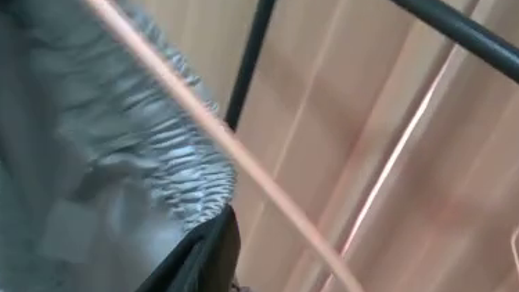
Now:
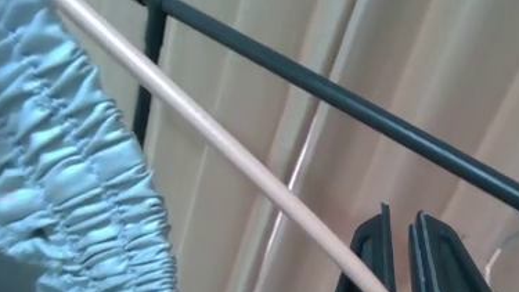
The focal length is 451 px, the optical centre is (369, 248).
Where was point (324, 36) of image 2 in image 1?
out of view
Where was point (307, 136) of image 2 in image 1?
[423, 105]
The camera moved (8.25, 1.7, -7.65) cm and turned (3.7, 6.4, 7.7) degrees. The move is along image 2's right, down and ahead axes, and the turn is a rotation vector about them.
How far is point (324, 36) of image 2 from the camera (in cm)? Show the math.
In image 1: out of view, so can't triangulate
Depth by eye ≈ 73.3 cm
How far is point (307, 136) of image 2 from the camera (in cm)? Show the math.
In image 1: (423, 105)
Lens distortion: small
Corrected for the turn = (423, 105) rotated by (-3.7, -6.4, -7.7) degrees = (355, 135)
Shift in x = 355 - 307 = 48 px
Pixels from centre = 355 - 369 = -14 px
Depth = (focal length * move right - pixels from centre * move ahead) / shift = (451 * 8.25 - (-14) * (-7.65)) / 48 = (3720.75 - 107.1) / 48 = 3613.65 / 48 = 75.3 cm
